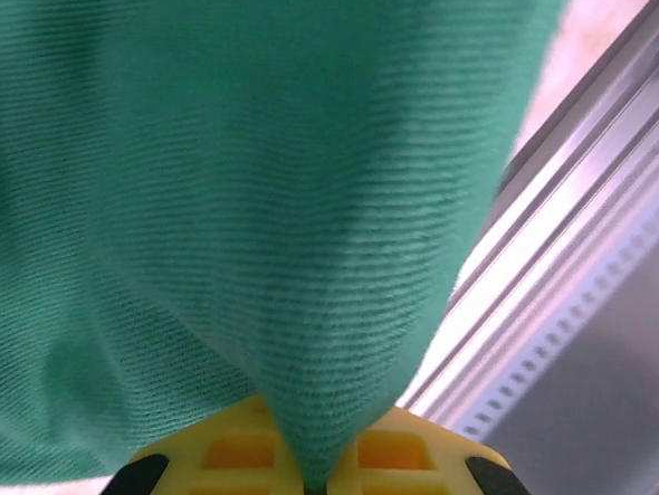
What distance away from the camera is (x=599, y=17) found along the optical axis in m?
0.183

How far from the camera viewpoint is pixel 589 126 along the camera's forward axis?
8.08 inches

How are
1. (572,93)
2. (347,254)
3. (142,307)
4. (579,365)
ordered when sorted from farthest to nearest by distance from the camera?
1. (579,365)
2. (572,93)
3. (142,307)
4. (347,254)

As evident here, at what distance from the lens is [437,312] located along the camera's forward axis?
7.2 centimetres

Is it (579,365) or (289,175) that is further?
(579,365)

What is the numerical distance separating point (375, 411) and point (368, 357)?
1.1cm

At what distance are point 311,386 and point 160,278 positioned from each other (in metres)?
0.043

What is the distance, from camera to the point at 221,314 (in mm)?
78

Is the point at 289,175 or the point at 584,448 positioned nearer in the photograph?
the point at 289,175

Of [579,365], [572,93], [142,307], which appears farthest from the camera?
[579,365]

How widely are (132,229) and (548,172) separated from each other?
18.6 cm

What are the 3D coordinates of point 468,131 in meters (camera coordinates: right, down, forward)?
(0.019, -0.016, 0.062)

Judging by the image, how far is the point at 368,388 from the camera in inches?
2.64

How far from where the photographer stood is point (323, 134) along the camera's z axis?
0.227 feet

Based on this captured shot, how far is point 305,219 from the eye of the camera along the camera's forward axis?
0.066 meters

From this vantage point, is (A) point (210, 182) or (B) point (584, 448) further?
(B) point (584, 448)

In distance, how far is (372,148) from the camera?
0.062 metres

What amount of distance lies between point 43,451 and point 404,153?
5.97 inches

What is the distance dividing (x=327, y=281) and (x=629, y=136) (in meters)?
0.227

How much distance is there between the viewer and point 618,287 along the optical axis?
11.14 inches

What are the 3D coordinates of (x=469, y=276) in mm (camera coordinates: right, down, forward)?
(67, 14, 213)

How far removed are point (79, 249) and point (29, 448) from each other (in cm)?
7.6

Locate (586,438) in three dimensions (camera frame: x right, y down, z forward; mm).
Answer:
(212, 157, 365)
